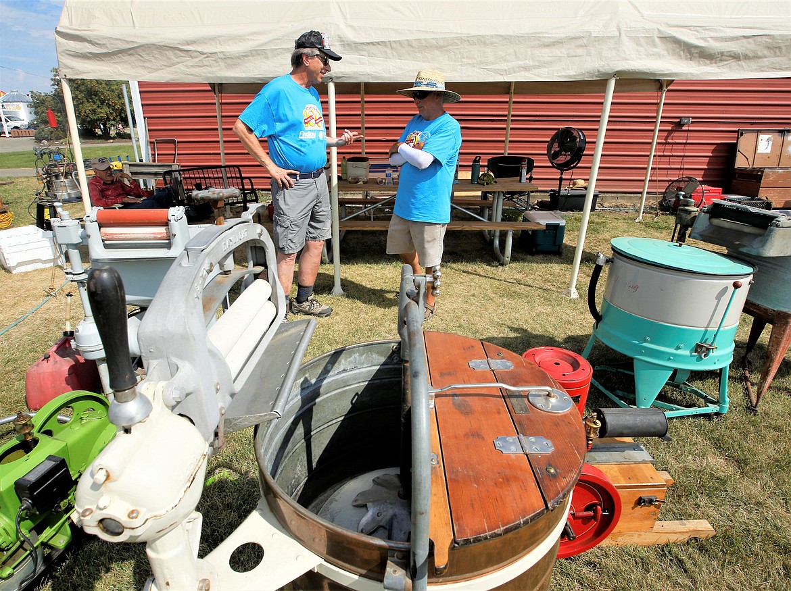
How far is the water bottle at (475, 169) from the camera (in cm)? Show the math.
Edges: (477, 155), (474, 183)
Actual size ≈ 38.0 cm
Apparent size = sqrt((477 - 474)^2 + (183 - 155)^2) = 28 px
Focal length ≈ 450 px
Distance = focal length * actual size / apparent size = 450 * 38.0 / 28 = 610.7 cm
